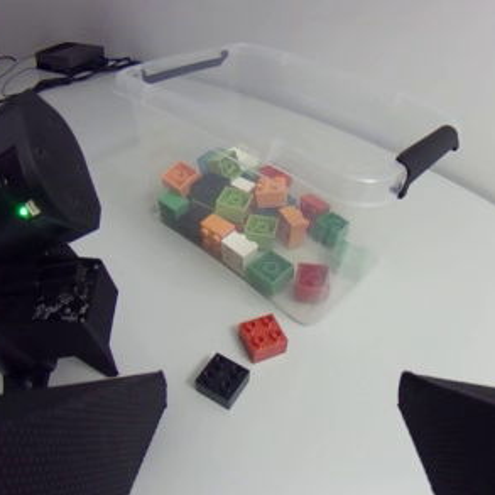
To fit around the black brick at column 222, row 379, the fingers should spread thirty-four millimetres.
The nearer to the camera, of the red brick at column 261, row 338 and the container, is the red brick.
Edge to edge, the red brick at column 261, row 338 spans thirty-seven millimetres.
